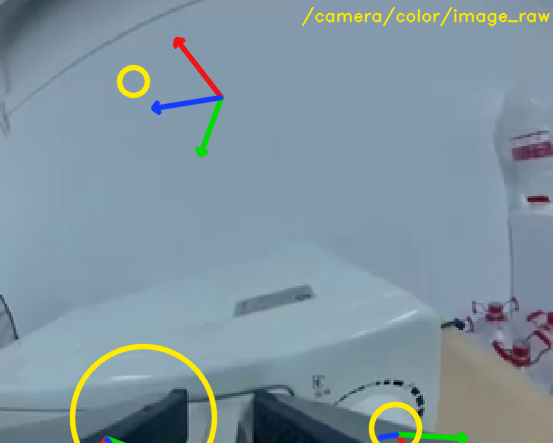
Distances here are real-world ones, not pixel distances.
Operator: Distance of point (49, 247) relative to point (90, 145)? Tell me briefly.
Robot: Going straight from point (90, 145) to point (49, 247) covers 555 mm.
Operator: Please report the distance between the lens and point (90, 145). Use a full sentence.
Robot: Seen from the camera, point (90, 145) lies at a depth of 949 mm.
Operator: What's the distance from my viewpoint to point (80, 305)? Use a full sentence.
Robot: From where the picture was taken, point (80, 305) is about 933 mm away.
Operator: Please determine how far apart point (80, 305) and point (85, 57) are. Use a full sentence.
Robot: A straight line from point (80, 305) to point (85, 57) would be 1271 mm long.
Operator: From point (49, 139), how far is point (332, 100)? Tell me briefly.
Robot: As the crow flies, point (49, 139) to point (332, 100) is 1323 mm.
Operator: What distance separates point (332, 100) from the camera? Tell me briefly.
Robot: Point (332, 100) sits 999 mm from the camera.
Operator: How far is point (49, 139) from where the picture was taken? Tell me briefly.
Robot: The z-distance from the camera to point (49, 139) is 939 mm.
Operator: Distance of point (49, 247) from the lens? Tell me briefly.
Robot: The distance between the lens and point (49, 247) is 928 mm.
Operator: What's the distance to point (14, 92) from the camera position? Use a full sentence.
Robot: From where the picture was taken, point (14, 92) is about 931 mm away.
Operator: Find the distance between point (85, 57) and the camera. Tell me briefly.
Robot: Along the camera's viewing axis, point (85, 57) is 961 mm out.
